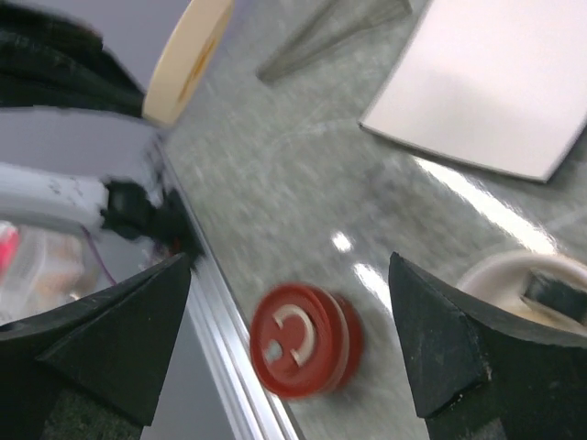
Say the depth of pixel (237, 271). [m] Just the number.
0.546

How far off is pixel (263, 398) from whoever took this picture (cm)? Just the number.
44.7

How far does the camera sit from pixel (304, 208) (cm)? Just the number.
49.4

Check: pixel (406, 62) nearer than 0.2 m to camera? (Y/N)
N

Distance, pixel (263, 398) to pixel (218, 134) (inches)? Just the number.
18.4

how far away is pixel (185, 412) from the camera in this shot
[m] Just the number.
0.529

